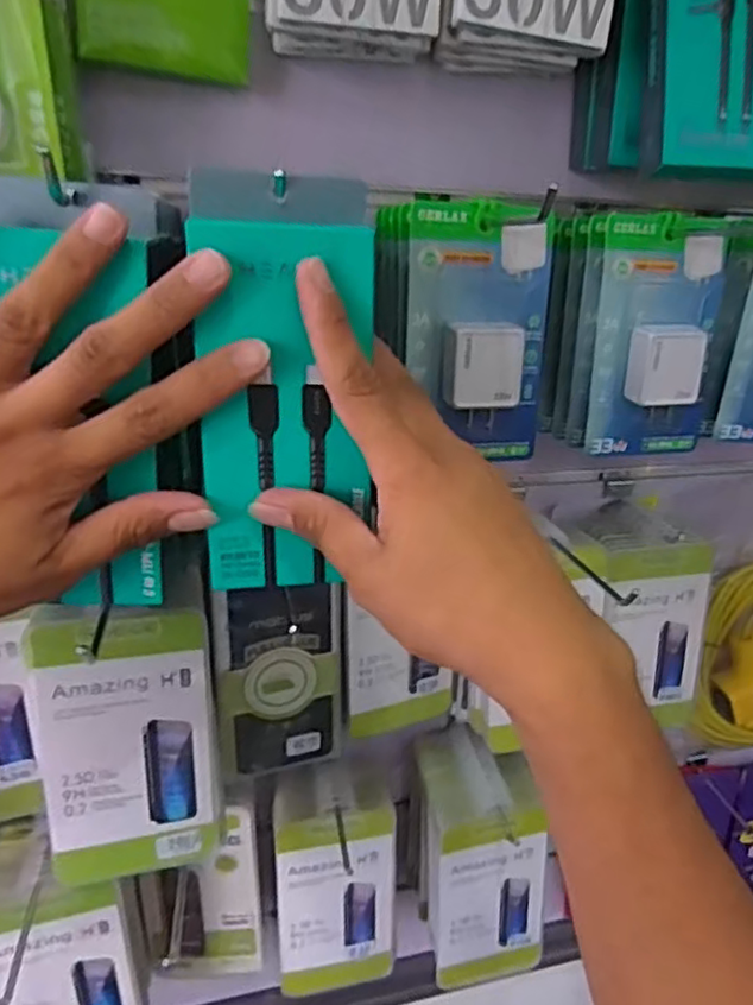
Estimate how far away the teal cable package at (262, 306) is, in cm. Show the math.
Endpoints: (278, 170), (278, 587)
Physical size ≈ 17.6 cm
Size in the image = 587 − 170 = 417 px
Focal length ≈ 770 px
Depth = focal length × physical size / size in the image = 770 × 17.6 / 417 = 32.5 cm
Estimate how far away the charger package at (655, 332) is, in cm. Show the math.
Endpoints: (664, 213), (642, 455)
Physical size ≈ 15.1 cm
Size in the image = √((664 − 642)² + (455 − 213)²) = 243 px
Depth = focal length × physical size / size in the image = 770 × 15.1 / 243 = 47.8 cm
